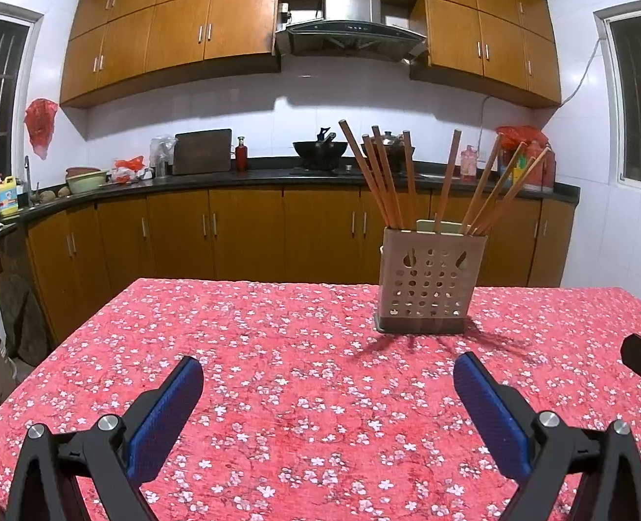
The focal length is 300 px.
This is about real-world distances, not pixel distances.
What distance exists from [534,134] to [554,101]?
0.328m

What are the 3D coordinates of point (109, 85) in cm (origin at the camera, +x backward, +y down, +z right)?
(-136.4, -115.5, -138.9)

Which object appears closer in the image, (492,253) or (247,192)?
(247,192)

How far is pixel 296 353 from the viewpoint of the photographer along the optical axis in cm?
34.7

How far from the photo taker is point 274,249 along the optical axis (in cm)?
152.1

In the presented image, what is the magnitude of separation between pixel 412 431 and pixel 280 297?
0.308 meters

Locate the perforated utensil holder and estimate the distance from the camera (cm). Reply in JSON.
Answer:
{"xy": [430, 286], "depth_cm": 36.6}

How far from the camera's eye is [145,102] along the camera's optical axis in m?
1.727

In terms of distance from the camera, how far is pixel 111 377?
0.877 ft

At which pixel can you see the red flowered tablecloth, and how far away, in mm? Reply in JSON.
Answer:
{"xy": [281, 393], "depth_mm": 279}

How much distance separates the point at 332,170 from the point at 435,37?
1.086 m

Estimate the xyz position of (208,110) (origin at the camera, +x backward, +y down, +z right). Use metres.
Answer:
(-1.787, -1.027, -0.772)

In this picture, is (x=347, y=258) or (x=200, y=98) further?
(x=200, y=98)

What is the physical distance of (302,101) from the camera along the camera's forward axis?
1803mm

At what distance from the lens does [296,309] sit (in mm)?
450

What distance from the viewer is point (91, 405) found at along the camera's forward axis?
0.221 m

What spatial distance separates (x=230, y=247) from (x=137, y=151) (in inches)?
47.52

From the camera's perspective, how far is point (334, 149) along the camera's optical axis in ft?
5.122

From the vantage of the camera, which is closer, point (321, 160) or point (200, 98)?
point (321, 160)
